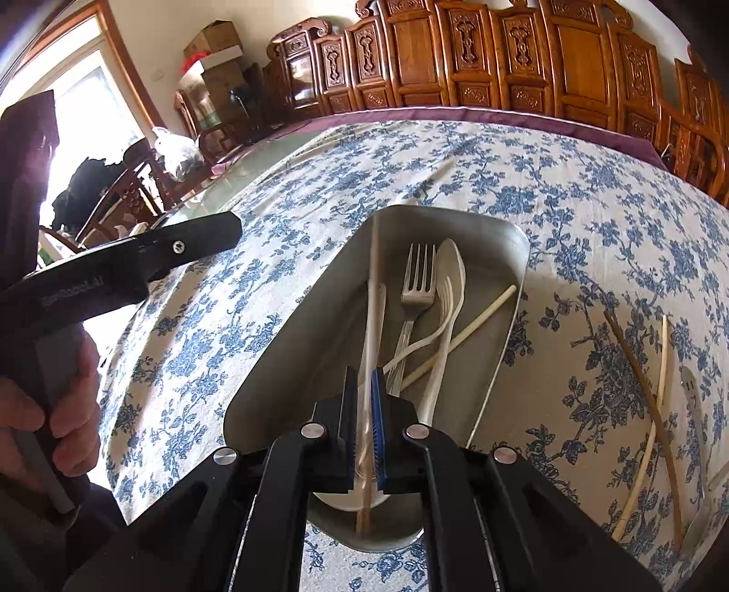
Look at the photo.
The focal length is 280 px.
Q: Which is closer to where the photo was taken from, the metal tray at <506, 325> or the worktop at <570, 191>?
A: The metal tray, I think.
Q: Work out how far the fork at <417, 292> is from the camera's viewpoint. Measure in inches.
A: 8.4 in or so.
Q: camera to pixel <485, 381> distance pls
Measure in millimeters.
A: Estimated at 162 mm.
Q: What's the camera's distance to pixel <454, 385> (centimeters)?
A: Pixel <454, 385> sits about 16.7 cm away.
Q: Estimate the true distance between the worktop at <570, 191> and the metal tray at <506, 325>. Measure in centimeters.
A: Looks like 22.3 cm.
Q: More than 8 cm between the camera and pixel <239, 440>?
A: Yes.
